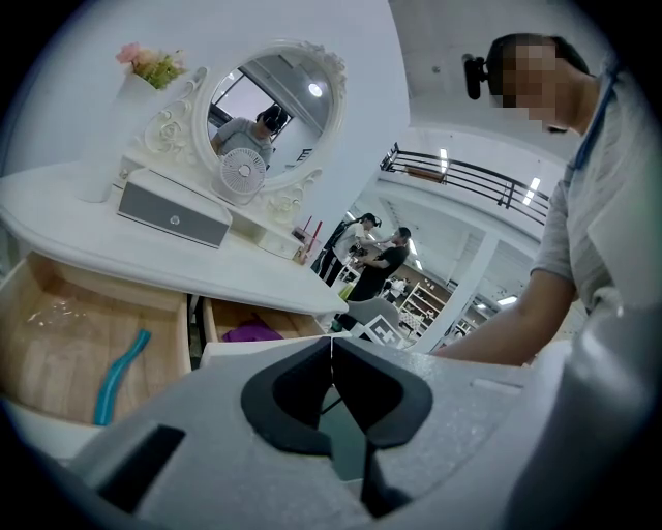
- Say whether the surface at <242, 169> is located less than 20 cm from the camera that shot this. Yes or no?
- no
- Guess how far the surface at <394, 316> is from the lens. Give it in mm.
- 1130 mm
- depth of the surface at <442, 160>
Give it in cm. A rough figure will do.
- 265 cm
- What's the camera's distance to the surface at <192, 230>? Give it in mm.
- 270 mm
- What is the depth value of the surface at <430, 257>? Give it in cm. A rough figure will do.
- 423 cm
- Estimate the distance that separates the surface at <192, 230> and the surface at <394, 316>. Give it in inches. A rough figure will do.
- 50 in
